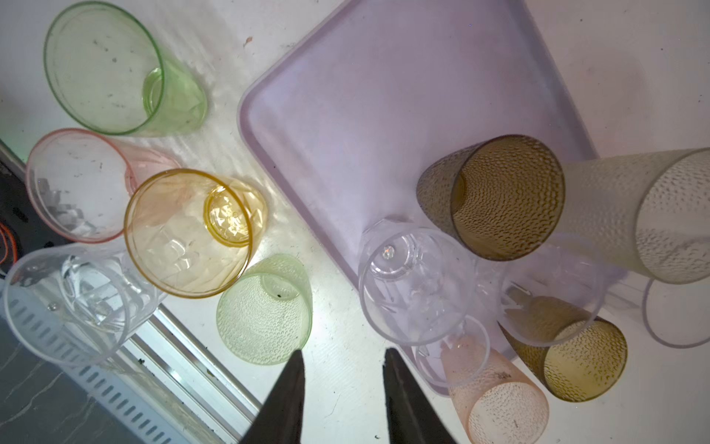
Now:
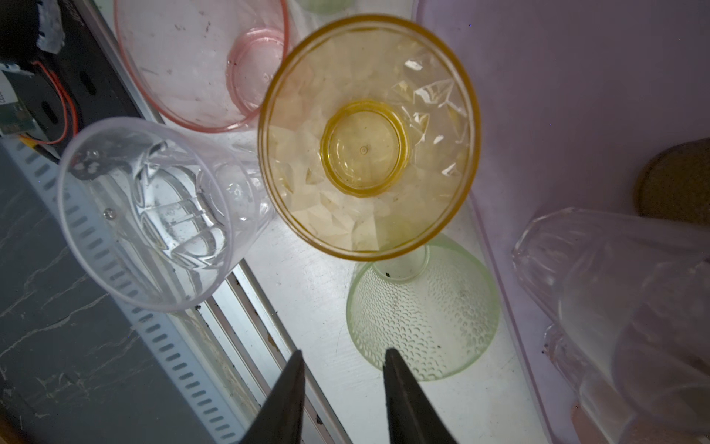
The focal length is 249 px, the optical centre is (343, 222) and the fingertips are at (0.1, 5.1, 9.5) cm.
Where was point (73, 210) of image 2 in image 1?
[22, 311]
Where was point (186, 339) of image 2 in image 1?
[137, 391]
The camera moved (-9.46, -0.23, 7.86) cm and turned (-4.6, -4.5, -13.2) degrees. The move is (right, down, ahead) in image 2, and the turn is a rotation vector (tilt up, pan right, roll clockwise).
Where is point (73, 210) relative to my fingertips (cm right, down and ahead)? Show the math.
Same point in image 1: (22, 311)
Lens distortion: small
With the camera's turn undone = (22, 311) rotated by (4.6, 4.5, 13.2) degrees = (65, 217)
Disparity in x = 65 - 73 = -8 px, too small to triangulate
Estimated depth ≈ 20.8 cm
Right of the camera = (x - centre x) * depth / focal length = (73 - 343) * 20.8 / 249 = -22.6 cm
Down from the camera = (y - centre y) * depth / focal length = (210 - 222) * 20.8 / 249 = -1.0 cm
Offset = (right, down, depth) - fingertips = (-22.6, -1.0, 20.8) - (0.1, 5.1, 9.5) = (-22.7, -6.1, 11.3) cm
Would the fingertips close on that exact spot? no
